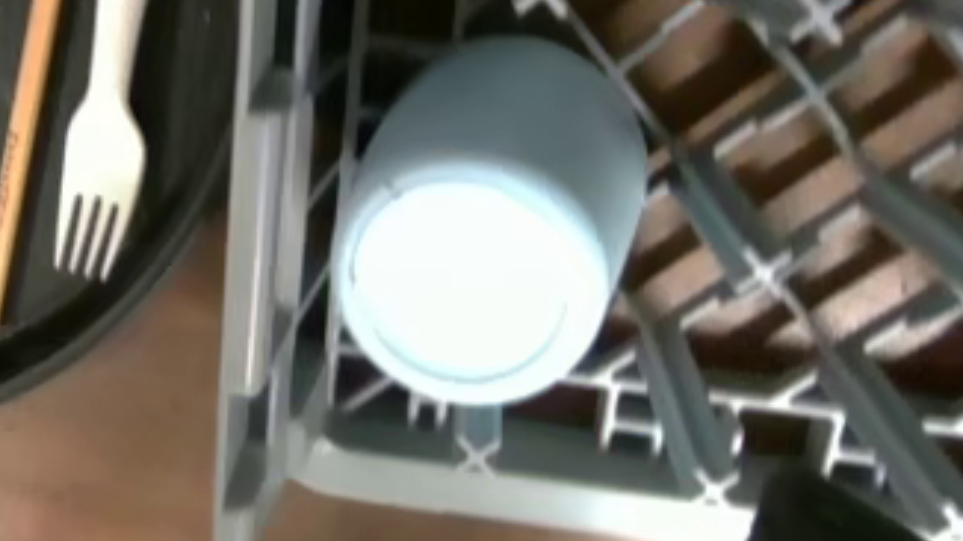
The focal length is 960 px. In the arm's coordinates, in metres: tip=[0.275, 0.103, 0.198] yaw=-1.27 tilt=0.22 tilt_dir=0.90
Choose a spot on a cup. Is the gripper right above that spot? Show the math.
Cup: pixel (500, 178)
Going straight down, the gripper lands at: (416, 213)
Gap right in the picture ≈ 0.016 m
Gap up in the picture ≈ 0.008 m
Picture right, in the arm's axes = (cos(yaw), sin(yaw)) = (cos(-1.27), sin(-1.27)) = (0.296, -0.955)
Picture up, in the arm's axes = (-sin(yaw), cos(yaw)) = (0.955, 0.296)
Move = gap right × picture right + gap up × picture up = 0.016 × (0.296, -0.955) + 0.008 × (0.955, 0.296) = (0.012, -0.013) m
Target = tip + move = (0.275, 0.103) + (0.012, -0.013) = (0.287, 0.090) m
Length of the move = √(0.012² + (-0.013)²) = 0.018 m
Lined up (within 0.02 m)? 0.018 < 0.02, so yes
